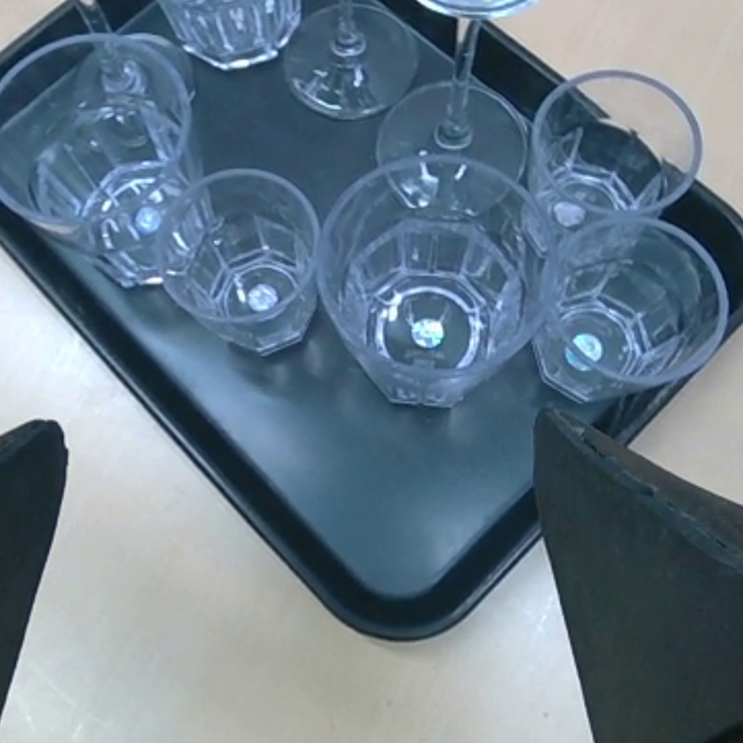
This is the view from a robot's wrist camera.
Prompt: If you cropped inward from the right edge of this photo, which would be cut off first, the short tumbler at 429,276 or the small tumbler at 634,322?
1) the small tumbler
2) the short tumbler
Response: 1

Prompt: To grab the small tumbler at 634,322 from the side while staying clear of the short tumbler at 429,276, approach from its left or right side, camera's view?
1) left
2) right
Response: 2

